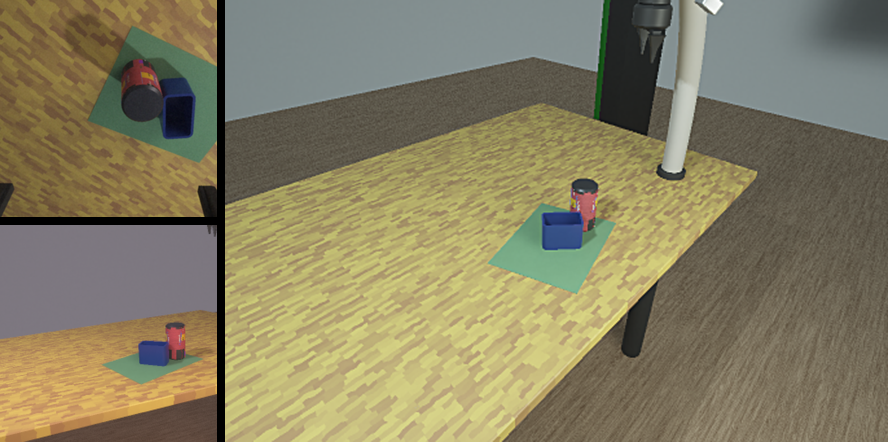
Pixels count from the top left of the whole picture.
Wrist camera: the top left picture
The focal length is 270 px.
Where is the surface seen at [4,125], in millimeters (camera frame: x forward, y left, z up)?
(597, 222, -37)

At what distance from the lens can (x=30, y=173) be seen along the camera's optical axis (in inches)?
26.10

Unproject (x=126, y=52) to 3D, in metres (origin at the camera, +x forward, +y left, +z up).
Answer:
(0.503, -0.035, 0.104)

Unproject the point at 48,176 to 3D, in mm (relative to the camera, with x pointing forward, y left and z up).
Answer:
(667, 145, -166)

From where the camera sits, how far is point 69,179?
66.8 centimetres

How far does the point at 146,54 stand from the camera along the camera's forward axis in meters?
0.504

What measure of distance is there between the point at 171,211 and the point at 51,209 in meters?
0.319

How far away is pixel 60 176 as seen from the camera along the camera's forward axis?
666mm

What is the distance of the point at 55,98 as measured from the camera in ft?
1.835

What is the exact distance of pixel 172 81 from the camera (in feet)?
1.682

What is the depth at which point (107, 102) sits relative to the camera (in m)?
0.557

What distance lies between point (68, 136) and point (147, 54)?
0.250 meters

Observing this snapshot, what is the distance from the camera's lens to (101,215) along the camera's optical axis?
730mm

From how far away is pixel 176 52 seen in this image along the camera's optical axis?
0.499 meters
